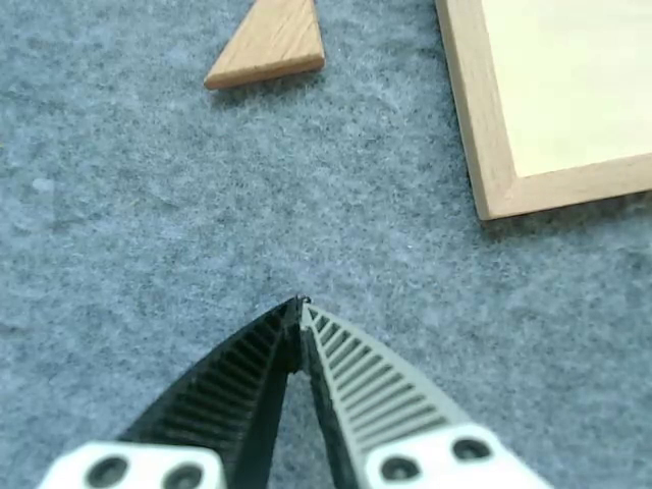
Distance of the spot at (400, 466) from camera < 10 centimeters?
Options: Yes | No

Yes

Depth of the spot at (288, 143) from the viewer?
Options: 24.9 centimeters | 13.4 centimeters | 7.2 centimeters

13.4 centimeters

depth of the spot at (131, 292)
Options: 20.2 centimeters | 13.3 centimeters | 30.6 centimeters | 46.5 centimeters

13.3 centimeters

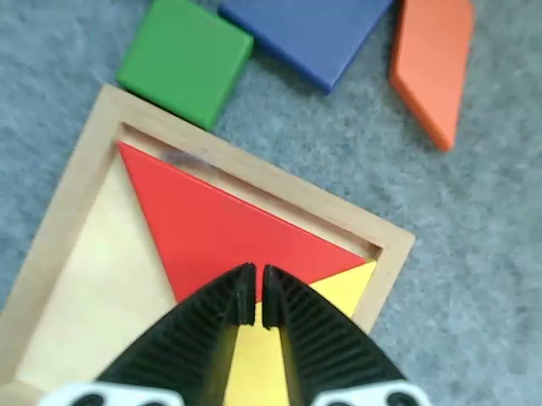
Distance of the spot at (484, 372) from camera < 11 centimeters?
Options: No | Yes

No

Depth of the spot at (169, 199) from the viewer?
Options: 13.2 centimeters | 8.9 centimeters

13.2 centimeters

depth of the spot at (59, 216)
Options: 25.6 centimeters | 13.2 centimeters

13.2 centimeters

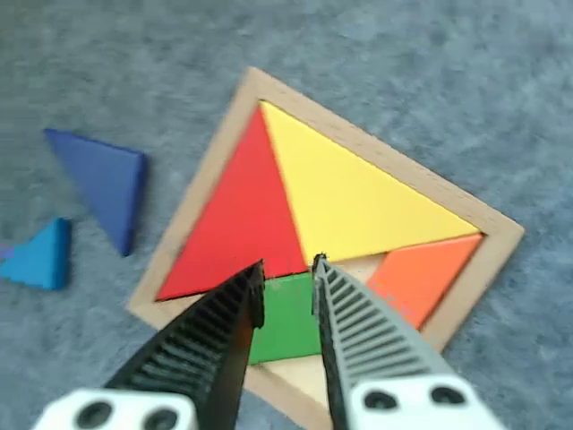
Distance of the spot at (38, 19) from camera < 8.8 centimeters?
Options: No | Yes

No

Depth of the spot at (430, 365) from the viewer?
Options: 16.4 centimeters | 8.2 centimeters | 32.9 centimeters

8.2 centimeters

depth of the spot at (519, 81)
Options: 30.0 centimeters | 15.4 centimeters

15.4 centimeters

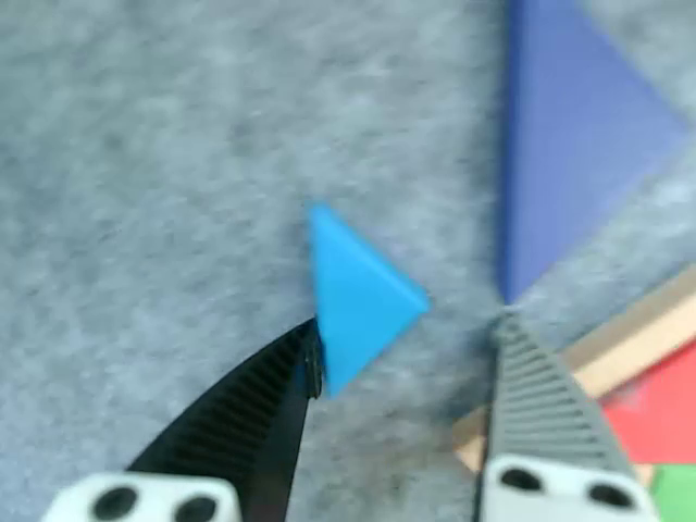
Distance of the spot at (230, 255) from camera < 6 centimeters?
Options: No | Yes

No

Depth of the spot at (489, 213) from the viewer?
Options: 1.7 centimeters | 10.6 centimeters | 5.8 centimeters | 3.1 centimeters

10.6 centimeters

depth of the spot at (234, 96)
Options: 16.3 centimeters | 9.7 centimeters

9.7 centimeters

